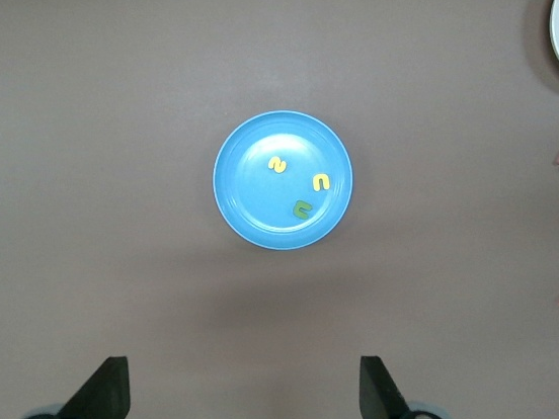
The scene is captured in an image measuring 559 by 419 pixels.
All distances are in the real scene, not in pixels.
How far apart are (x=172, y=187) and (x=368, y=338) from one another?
0.38 m

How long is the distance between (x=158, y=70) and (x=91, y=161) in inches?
6.49

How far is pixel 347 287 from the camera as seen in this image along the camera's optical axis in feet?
1.99

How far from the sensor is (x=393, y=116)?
57.1 centimetres

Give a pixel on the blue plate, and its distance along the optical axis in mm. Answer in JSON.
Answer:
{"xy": [248, 202], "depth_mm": 576}

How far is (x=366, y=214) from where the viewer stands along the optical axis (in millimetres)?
590

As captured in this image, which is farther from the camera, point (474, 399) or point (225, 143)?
point (474, 399)

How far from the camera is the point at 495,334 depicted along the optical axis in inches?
24.46

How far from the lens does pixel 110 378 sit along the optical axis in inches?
5.17

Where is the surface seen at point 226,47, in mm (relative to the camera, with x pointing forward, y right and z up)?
(552, -75, 228)

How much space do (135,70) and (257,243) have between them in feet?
0.99

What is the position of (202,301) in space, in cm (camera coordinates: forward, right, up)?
(60.3, -12.0, -14.2)

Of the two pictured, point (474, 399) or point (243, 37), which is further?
point (474, 399)

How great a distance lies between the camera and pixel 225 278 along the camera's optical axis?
1.965 ft

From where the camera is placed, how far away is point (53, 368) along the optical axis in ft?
2.01

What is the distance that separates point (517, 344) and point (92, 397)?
2.257 feet

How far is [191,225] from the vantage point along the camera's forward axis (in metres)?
0.59

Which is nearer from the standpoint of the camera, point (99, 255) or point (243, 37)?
point (243, 37)
